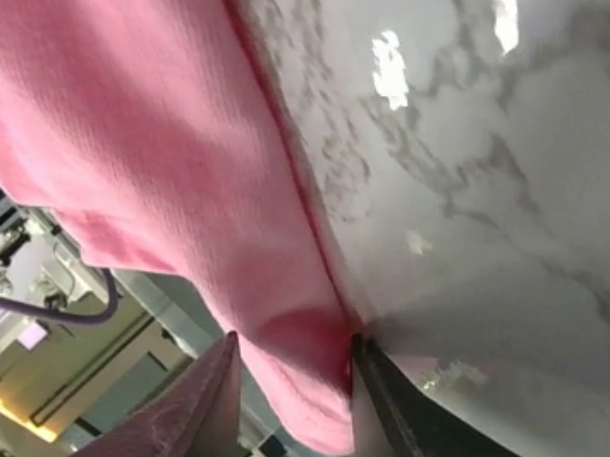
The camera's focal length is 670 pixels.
Question: I'd like the distance from the camera to point (306, 346). Tell me briefly.
Answer: That's 137mm.

Question: Give the depth of point (531, 383) relative to the camera. Tell me briefly.
Answer: Point (531, 383) sits about 92mm away.

Question: distance point (402, 353) and point (134, 208)
Tell me briefly.
Answer: Around 58mm.

Question: Could you estimate how much farther point (134, 208) is from the camera than point (530, 310)? Tell me briefly.
Answer: Point (134, 208) sits 35mm further back.

Question: Compute the norm of the vector from point (511, 100) to point (306, 346). Tell me briefly.
Answer: Approximately 91mm.

Question: Depth reading at point (511, 100)? Tell me briefly.
Answer: Maybe 54mm.

Question: Which is closest to the camera between point (402, 353) and point (191, 83)? Tell me briefly.
Answer: The closer one is point (191, 83).

Question: Any idea how far point (191, 83) is from point (531, 383)? Tell me briefly.
Answer: They're about 61mm apart.

